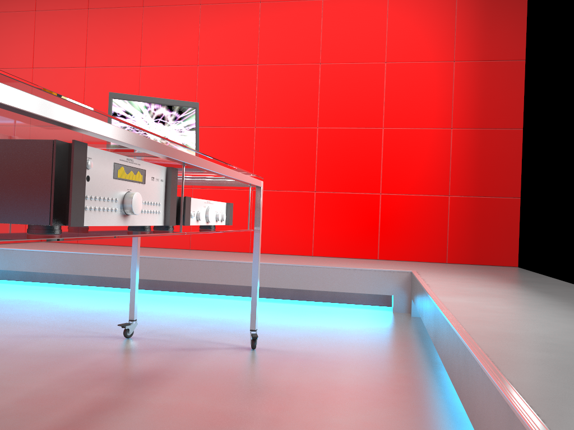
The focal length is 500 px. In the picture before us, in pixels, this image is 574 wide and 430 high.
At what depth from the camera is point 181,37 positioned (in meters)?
4.07

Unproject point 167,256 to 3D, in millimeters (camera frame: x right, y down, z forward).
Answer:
(-795, 275, 3317)

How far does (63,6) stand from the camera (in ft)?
14.0

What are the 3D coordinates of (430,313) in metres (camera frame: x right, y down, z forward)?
(0.55, 0.38, 1.91)

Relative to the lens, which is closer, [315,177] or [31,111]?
[31,111]

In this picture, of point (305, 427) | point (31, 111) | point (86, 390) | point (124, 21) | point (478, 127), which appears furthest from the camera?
point (124, 21)

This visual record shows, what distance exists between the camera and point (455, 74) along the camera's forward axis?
3.68 m

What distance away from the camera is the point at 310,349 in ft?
6.62

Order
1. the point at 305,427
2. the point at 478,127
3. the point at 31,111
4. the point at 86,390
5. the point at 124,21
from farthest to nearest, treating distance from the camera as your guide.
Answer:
the point at 124,21
the point at 478,127
the point at 86,390
the point at 305,427
the point at 31,111

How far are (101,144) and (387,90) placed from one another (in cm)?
295

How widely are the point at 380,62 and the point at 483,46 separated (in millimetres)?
744

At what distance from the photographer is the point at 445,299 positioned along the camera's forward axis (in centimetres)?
184

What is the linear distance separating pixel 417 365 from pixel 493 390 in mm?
991

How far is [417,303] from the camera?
8.04 ft

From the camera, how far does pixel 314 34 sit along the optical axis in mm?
3875

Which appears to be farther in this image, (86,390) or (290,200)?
(290,200)

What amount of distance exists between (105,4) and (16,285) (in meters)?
2.42

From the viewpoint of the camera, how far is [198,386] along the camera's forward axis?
1524 mm

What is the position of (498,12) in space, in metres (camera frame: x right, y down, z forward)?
(1.54, -1.49, 3.64)

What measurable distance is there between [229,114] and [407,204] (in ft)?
5.14

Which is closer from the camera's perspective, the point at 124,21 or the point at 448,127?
the point at 448,127

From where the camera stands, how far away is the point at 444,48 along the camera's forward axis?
3701 millimetres

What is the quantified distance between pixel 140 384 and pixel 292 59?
299cm
